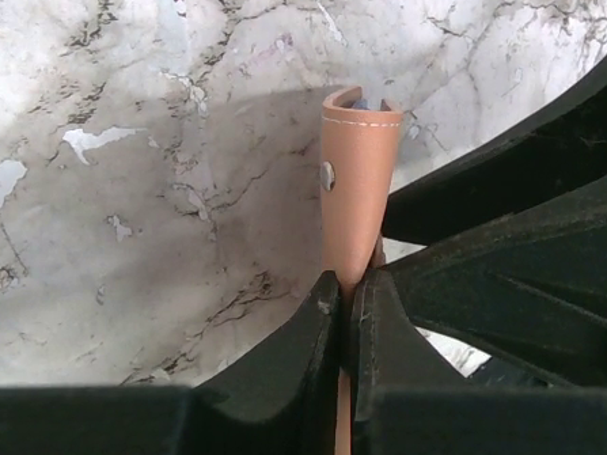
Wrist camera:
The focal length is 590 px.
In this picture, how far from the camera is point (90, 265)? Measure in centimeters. 16.7 cm
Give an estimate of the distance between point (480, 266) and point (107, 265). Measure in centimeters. 10.1 cm
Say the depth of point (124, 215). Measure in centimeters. 17.0 cm
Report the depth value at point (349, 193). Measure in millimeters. 130 mm
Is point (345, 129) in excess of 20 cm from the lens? no
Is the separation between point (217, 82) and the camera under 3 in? no
